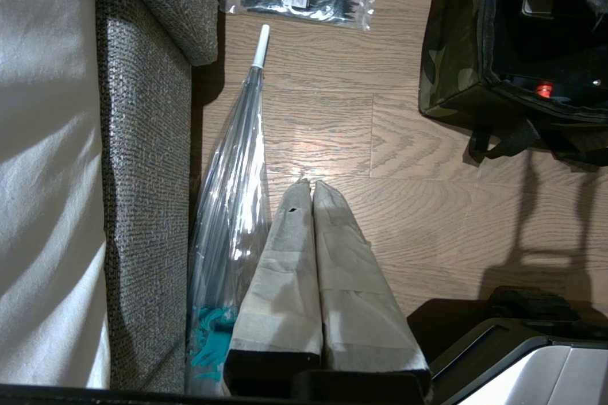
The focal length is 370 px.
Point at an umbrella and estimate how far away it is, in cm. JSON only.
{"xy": [230, 227], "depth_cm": 52.1}
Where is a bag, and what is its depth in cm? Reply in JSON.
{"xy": [531, 70], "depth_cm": 40.5}
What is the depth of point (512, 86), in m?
0.413
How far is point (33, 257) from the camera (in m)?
0.182
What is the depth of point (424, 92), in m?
0.552
